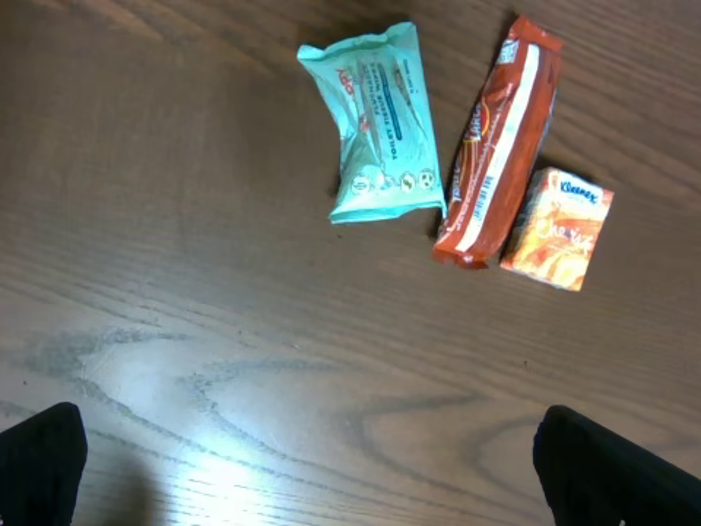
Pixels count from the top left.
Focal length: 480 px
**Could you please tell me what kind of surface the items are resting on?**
A brown wood-grain surface

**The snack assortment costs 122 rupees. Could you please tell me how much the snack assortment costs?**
The snack assortment costs 122 rupees.

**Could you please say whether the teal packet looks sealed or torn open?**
It looks sealed

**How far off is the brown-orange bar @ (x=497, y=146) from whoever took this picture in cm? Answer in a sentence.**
That's 32.2 centimeters.

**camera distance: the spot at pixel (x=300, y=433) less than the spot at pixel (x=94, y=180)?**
No

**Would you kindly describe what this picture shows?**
A teal packet, a reddish-brown wrapped bar and a small orange Kleenex pack lie on a brown wooden surface, with two dark gripper fingers at the bottom corners.

